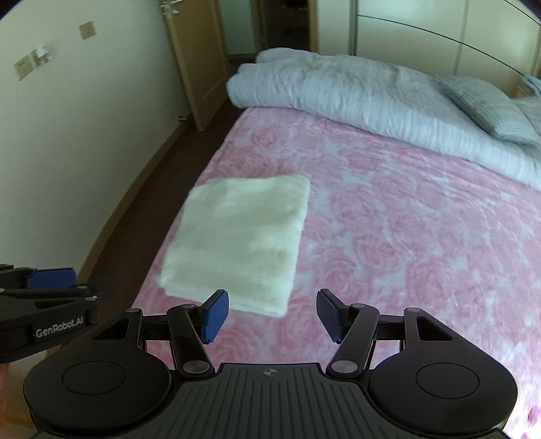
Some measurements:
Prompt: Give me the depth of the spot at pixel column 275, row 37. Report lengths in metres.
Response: Maybe 2.82 metres.

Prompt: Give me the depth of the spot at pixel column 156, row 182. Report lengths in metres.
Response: Maybe 1.53 metres.

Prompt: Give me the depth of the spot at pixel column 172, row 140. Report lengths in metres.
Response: Maybe 1.76 metres.

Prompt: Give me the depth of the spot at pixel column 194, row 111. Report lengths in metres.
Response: Maybe 1.76 metres.

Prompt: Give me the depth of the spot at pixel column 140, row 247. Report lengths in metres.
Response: Maybe 1.24 metres.

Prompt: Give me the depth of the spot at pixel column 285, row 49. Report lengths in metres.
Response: Maybe 0.83 metres.

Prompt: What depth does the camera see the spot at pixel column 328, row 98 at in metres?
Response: Roughly 0.63 metres from the viewpoint.

